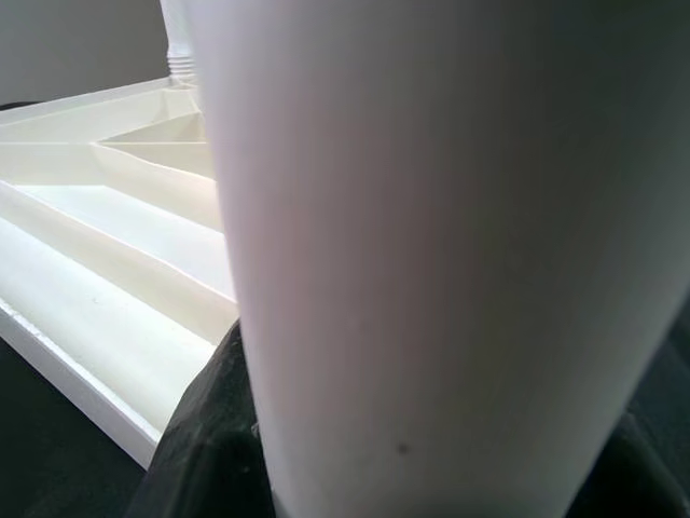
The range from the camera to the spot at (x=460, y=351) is 5.4 cm.
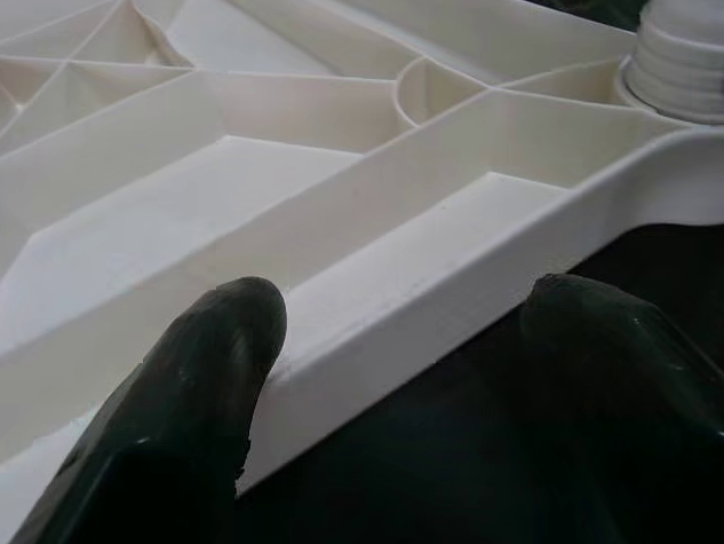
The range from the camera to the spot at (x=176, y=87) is 17.3 cm.
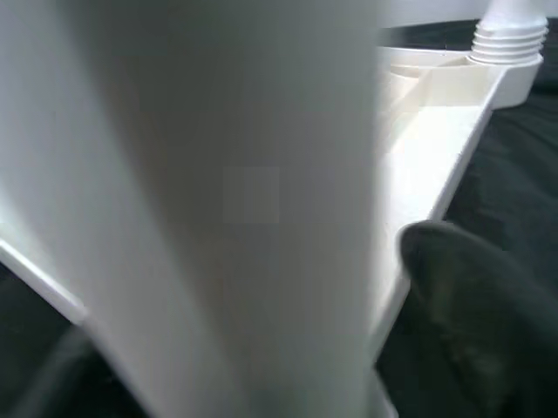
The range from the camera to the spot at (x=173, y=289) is 11.7 cm.
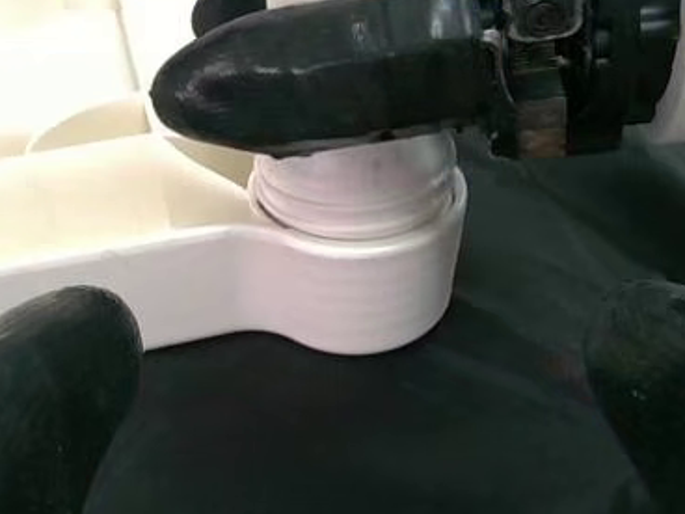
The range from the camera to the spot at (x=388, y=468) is 16.4 cm.
